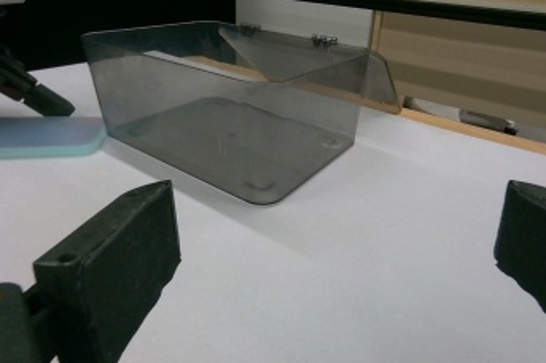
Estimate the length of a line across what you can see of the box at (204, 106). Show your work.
Actual size ~ 25.2 cm
Edges: (97, 91), (356, 129)
Size in the image = sqrt((356 - 97)**2 + (129 - 91)**2) = 262 px
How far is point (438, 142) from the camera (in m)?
0.395
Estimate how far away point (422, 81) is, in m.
1.430
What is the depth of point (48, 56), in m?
1.061
